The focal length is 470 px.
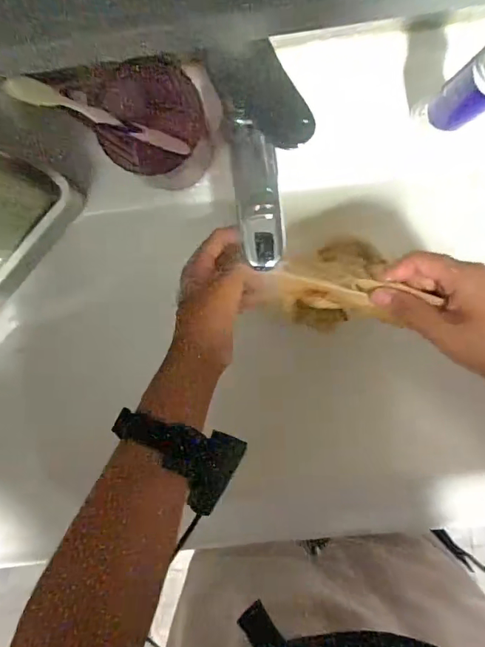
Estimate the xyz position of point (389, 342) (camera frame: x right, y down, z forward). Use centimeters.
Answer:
(17.4, 2.3, 55.6)

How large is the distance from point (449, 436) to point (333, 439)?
0.456ft

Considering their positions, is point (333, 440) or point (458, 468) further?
point (333, 440)

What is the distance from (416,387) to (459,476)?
0.344 feet

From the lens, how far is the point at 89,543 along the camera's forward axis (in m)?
0.32

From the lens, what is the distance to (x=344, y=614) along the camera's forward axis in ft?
1.45

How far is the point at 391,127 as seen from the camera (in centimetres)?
47.1

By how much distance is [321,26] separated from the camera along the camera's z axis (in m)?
0.44

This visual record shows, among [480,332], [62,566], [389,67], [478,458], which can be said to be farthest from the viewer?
[478,458]

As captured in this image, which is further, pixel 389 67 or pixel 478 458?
pixel 478 458

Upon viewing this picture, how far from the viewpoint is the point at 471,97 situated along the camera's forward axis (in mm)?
342

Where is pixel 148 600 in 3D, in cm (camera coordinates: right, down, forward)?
(-6.8, 20.0, 33.3)

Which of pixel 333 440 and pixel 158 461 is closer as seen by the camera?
pixel 158 461

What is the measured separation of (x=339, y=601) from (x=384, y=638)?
0.05 meters

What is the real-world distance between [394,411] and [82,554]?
382mm

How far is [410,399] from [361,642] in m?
0.25

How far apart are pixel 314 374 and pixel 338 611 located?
0.857ft

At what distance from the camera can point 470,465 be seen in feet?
1.66

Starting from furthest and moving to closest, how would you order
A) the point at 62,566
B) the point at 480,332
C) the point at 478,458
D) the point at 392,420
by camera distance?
the point at 392,420, the point at 478,458, the point at 480,332, the point at 62,566

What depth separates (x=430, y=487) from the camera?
53.3cm

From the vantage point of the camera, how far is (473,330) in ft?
1.17

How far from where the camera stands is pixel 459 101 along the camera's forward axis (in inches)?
13.89

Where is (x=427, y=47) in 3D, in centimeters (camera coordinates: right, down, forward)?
(16.8, -25.1, 43.1)
